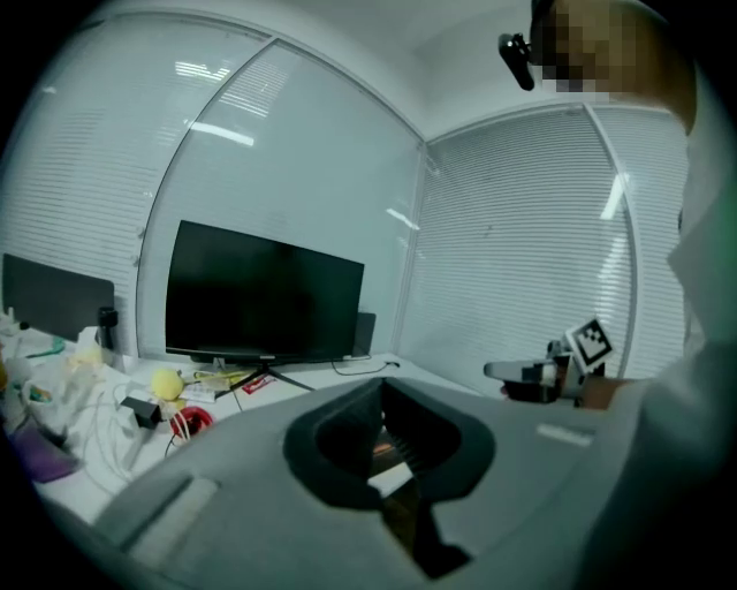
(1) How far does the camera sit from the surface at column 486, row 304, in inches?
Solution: 28.5in
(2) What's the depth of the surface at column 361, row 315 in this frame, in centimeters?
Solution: 85.1cm
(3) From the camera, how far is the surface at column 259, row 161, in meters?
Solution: 0.499m
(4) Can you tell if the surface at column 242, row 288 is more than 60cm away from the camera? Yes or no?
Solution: no
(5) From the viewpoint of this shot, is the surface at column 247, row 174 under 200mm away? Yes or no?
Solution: no
